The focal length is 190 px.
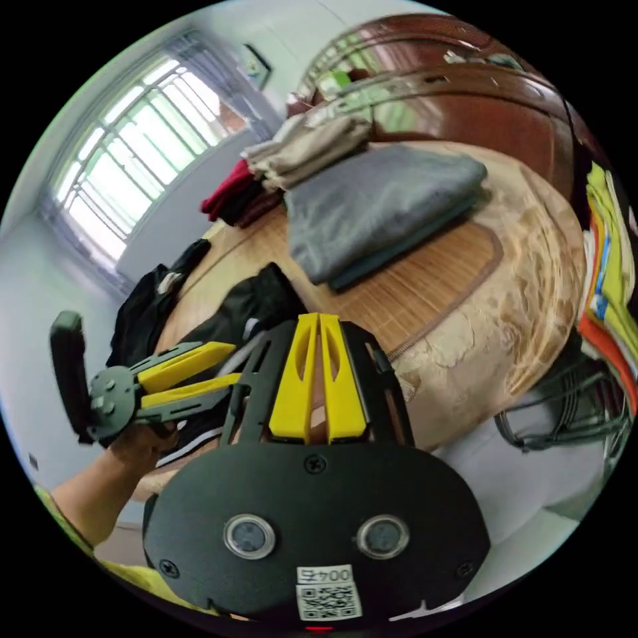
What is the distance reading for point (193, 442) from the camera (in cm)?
26.6

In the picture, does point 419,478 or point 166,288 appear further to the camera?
point 166,288

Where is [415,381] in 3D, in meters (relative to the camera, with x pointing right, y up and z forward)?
(0.108, -0.066, 0.189)

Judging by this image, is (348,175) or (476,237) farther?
(348,175)

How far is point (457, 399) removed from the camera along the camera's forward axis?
0.158 metres

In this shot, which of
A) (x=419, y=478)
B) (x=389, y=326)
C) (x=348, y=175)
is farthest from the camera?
(x=348, y=175)

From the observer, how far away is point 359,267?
28.4 centimetres

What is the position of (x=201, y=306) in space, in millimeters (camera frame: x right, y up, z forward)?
(-434, 63, 590)

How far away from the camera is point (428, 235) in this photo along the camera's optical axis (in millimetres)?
270

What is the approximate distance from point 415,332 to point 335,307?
0.131 m

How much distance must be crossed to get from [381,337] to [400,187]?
0.918 feet

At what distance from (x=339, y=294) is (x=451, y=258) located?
0.192 meters

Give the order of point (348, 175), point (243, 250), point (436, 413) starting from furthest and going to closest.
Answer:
1. point (243, 250)
2. point (348, 175)
3. point (436, 413)

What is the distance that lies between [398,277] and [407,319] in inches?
2.98

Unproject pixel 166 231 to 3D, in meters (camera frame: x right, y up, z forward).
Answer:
(-1.893, 1.134, 1.635)

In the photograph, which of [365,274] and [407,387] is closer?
[407,387]

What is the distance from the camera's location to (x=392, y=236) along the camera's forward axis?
0.811ft

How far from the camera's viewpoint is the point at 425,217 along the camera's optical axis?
0.229m

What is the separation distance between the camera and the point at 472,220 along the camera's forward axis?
9.28 inches

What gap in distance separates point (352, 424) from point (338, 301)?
0.821 ft

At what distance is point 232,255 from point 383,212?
0.633 metres

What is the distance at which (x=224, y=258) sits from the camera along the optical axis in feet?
2.337

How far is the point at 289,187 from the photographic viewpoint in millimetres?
408
